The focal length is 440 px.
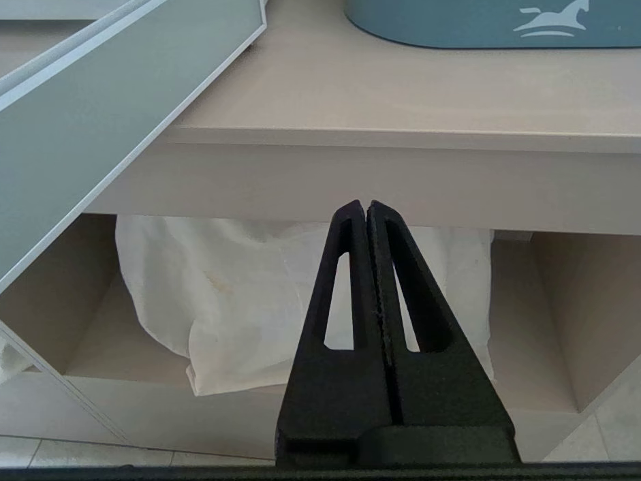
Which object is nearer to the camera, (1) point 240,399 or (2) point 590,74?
(2) point 590,74

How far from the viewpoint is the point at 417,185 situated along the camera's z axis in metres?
0.34

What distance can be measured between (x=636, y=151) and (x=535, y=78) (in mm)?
93

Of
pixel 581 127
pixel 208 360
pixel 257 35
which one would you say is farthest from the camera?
pixel 208 360

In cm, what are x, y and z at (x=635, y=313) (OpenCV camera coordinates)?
(38.5, 8.9, 52.9)

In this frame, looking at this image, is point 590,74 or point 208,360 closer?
point 590,74

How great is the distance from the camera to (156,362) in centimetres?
74.0

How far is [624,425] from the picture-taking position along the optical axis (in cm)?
101.1

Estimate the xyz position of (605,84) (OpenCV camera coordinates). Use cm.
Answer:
(21.7, -11.9, 32.9)

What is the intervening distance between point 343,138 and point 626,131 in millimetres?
190

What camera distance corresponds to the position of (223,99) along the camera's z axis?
0.34 m

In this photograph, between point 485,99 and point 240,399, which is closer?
point 485,99

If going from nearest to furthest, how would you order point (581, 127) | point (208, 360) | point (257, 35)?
point (581, 127), point (257, 35), point (208, 360)

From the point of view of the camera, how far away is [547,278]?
0.78 meters

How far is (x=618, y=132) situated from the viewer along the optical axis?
290 mm

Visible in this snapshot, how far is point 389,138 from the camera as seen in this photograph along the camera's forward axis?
305mm

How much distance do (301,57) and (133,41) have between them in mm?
159

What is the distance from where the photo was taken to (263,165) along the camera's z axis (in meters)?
0.34

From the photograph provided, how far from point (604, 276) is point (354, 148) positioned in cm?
47.8

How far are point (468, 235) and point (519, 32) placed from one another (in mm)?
250

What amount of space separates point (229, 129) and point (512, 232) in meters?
0.70

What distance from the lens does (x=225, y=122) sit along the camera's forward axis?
1.038 ft

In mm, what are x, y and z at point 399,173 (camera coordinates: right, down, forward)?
(59, -50, 330)
